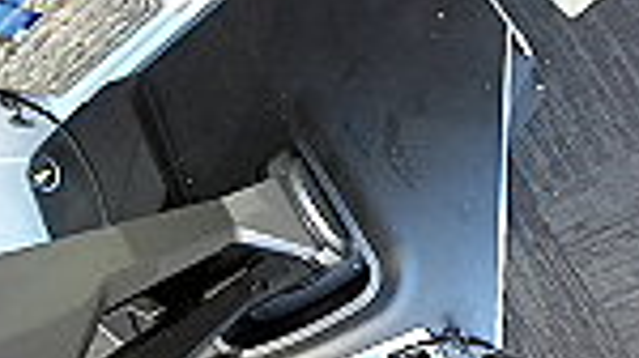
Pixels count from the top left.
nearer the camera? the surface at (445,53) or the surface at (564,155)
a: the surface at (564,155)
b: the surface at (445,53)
b
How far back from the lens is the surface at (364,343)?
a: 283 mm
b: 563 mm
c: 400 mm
c
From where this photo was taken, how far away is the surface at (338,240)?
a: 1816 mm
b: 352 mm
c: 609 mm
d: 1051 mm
b
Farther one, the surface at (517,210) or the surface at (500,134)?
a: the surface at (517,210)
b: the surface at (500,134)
a
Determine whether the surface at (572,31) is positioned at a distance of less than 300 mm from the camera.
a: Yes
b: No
b
